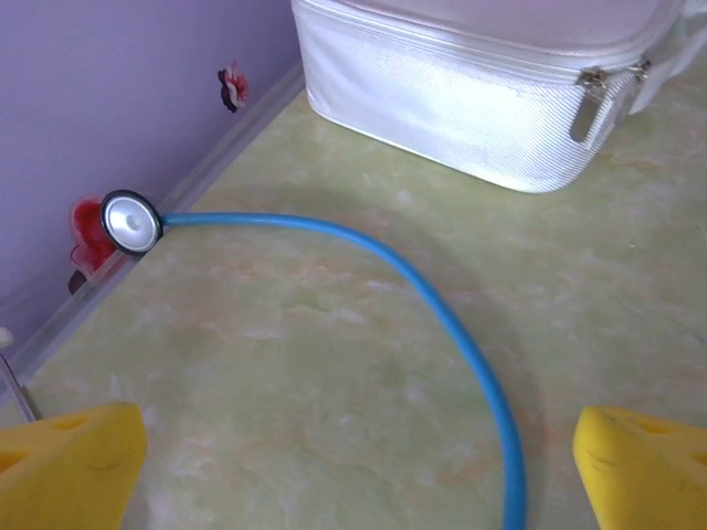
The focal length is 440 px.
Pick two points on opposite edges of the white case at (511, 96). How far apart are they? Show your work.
Real size ≈ 23.2 cm
Endpoints: (308, 96), (652, 96)
Apparent size = 652 − 308 = 344 px
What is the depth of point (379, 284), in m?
0.248
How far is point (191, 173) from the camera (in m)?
0.368
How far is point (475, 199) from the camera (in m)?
0.281
